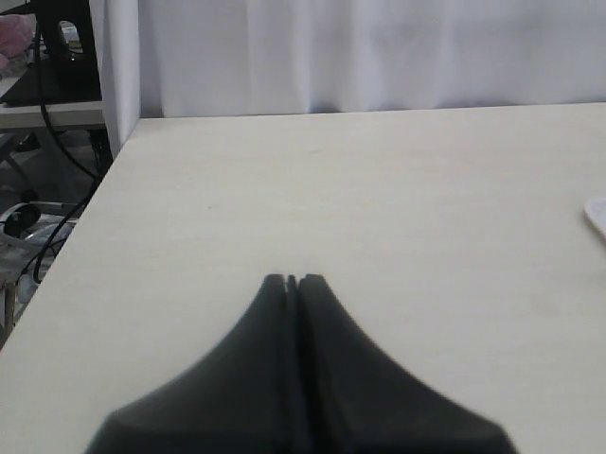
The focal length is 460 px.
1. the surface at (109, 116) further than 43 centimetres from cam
Yes.
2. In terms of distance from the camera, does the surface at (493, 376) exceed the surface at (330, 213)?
No.
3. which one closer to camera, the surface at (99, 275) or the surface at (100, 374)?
The surface at (100, 374) is closer to the camera.
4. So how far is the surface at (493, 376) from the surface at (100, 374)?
Roughly 26.1 centimetres.
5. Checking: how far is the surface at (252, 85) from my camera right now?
Roughly 65.0 centimetres.
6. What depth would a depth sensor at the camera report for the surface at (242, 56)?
I'd say 62.9 centimetres.
